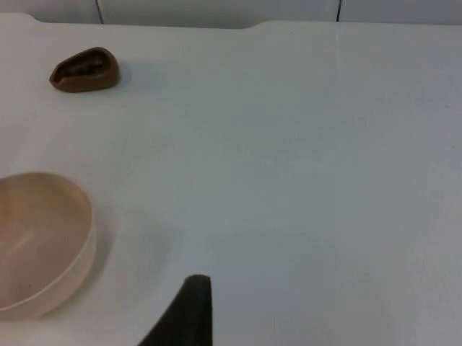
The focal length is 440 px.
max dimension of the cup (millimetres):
95
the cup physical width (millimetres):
54
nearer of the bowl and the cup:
bowl
